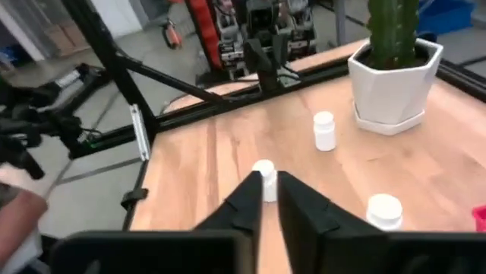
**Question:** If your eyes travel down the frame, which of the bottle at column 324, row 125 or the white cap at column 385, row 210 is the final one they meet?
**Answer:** the white cap

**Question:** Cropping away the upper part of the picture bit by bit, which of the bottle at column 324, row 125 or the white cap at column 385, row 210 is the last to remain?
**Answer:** the white cap

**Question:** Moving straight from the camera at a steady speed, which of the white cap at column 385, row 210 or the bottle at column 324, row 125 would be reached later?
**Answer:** the bottle

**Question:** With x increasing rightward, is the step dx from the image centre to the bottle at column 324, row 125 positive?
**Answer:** yes

